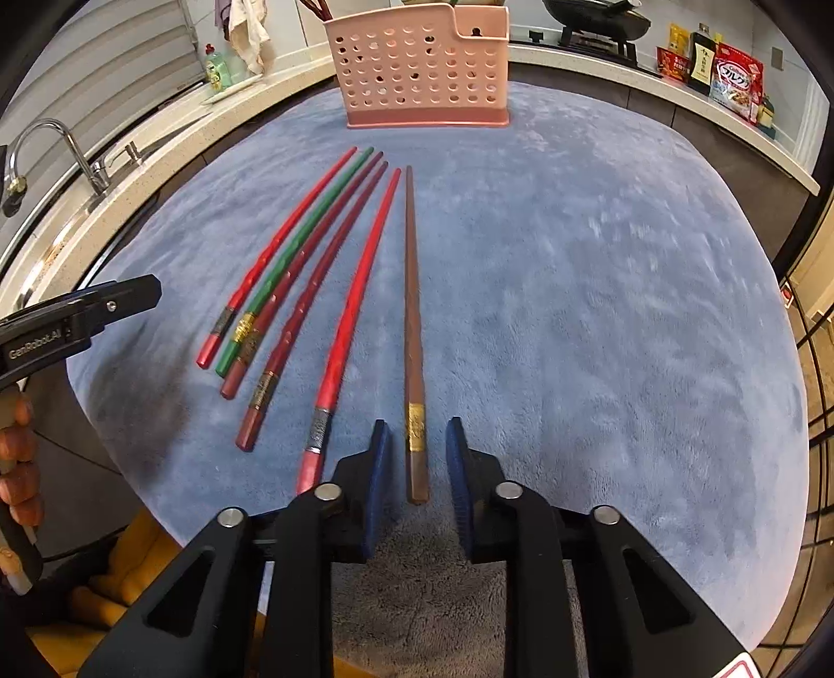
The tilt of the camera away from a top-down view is 33°.
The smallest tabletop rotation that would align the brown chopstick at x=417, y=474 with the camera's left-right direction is 88°.
